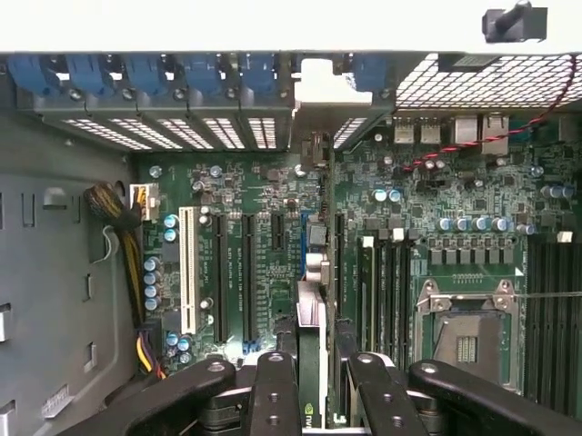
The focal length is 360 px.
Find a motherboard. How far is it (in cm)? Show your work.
Position in the image: (443, 240)
Edges: (144, 265), (575, 265)
Size in pixels = 575 - 144 = 431 px
Real size ≈ 30.6 cm
Distance from the camera = focal length × real size / size in pixels = 360 × 30.6 / 431 = 25.6 cm
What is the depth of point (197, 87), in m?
0.134
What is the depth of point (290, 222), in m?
0.252
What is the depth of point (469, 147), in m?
0.231
